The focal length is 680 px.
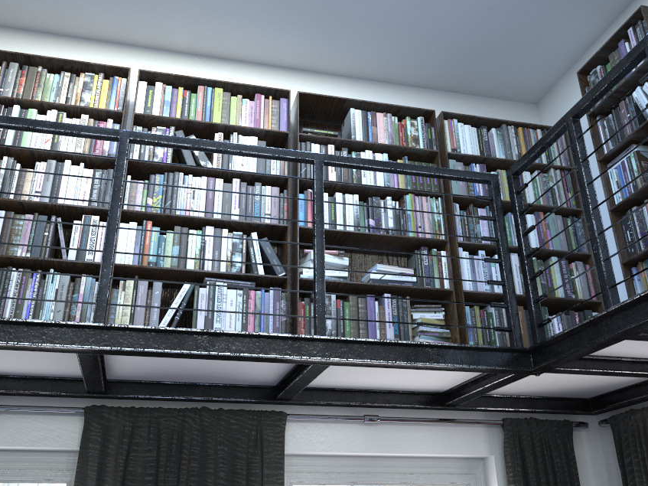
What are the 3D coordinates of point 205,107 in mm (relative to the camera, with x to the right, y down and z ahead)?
(-656, -749, 3702)

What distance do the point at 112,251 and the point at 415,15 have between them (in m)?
2.29

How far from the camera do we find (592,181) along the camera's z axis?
8.41 feet

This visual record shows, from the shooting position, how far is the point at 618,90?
3439 millimetres

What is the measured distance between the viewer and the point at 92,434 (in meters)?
3.11

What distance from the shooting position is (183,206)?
3444mm

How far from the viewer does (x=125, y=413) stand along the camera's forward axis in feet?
10.4

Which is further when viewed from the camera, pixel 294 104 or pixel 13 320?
pixel 294 104

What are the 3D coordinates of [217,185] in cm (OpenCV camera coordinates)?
(-56, -30, 355)

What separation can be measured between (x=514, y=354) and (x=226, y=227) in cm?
156

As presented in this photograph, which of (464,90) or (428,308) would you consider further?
(464,90)

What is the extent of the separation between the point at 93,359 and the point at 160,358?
337 mm

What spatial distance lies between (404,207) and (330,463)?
4.62 feet

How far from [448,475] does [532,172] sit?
186 centimetres

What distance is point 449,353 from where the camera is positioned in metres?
2.79

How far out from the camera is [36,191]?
10.8 ft

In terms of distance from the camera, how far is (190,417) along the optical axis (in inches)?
127

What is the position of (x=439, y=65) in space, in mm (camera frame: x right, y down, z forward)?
(741, -1138, 4290)

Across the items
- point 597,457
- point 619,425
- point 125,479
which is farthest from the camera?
point 597,457

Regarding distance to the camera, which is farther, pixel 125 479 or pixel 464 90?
pixel 464 90

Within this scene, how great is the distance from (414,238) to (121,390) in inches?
66.2

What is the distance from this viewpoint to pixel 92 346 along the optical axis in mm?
2412

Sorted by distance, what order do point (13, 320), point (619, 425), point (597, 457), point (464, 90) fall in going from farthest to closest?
1. point (464, 90)
2. point (597, 457)
3. point (619, 425)
4. point (13, 320)
